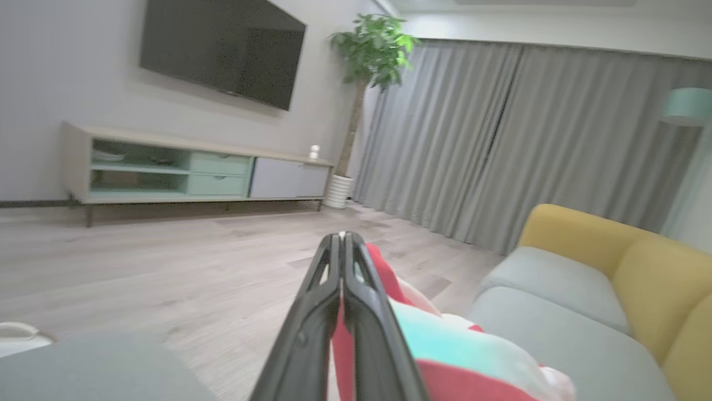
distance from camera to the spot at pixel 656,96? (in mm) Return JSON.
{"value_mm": 2691}
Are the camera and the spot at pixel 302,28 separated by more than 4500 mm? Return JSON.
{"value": false}
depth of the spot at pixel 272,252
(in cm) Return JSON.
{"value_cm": 188.8}
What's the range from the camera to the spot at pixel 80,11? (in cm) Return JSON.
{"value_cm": 154.0}
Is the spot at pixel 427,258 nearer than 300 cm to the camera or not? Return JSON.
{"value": true}
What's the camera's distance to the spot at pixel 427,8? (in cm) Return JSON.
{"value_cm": 357.6}
